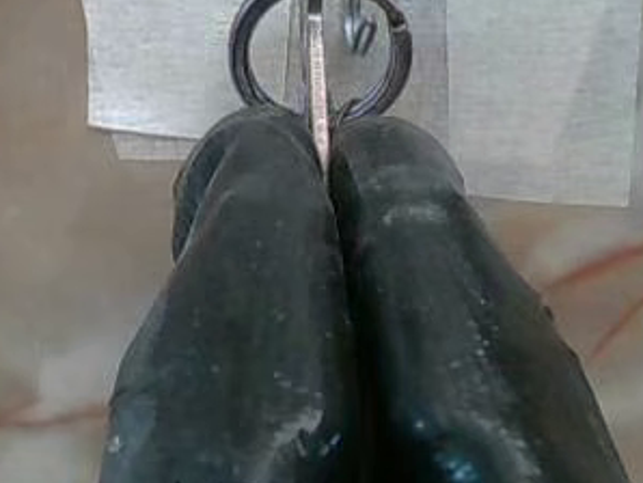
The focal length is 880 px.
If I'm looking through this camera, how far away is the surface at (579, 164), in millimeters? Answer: approx. 167 mm
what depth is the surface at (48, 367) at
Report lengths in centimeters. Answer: approx. 18.5 cm
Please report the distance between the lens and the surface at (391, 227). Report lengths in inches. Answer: approx. 2.8 in
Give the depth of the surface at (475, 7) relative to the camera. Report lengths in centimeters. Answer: approx. 14.9 cm
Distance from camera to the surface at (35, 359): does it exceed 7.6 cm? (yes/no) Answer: yes
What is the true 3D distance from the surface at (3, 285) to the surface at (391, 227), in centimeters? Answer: approx. 12.6 cm
